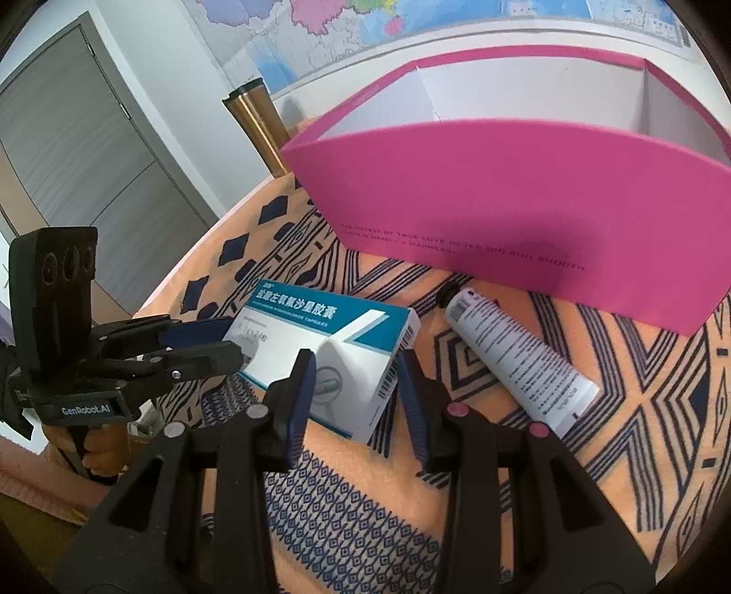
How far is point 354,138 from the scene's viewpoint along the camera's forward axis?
0.133m

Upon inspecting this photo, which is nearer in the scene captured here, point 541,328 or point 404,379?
point 404,379

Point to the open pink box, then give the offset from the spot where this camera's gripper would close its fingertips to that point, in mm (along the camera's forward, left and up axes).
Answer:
(503, 192), offset (-21, -65, 79)

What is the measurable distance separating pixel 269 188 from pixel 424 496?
49.2cm

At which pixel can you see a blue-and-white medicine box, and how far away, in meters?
(320, 338), 0.139 meters

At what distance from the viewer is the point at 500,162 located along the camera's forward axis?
97mm

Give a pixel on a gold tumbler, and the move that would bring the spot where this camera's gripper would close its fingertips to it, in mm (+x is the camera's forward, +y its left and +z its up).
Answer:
(258, 124), offset (293, 173, 328)

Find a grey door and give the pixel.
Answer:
(69, 137)

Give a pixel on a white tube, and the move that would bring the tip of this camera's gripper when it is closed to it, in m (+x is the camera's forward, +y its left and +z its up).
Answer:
(516, 357), offset (-0.016, -0.074, 0.004)

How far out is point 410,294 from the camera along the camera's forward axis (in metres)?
0.187

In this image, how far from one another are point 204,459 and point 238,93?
51.7 centimetres

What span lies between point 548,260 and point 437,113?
0.950 ft

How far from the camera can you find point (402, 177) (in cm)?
13.9

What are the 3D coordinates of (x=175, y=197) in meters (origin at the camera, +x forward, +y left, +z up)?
(1.136, 0.889, 0.445)

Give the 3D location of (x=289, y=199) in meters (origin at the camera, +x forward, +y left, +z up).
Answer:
(0.389, 0.095, 0.128)

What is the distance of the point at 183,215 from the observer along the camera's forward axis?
1.197 meters

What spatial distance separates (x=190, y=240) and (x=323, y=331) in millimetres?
1407

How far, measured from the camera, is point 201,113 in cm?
73.6

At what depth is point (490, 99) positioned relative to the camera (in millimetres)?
250

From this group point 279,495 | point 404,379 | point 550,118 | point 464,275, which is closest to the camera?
point 404,379

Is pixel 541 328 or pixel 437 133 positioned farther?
pixel 541 328

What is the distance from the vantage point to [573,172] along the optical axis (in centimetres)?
7.7
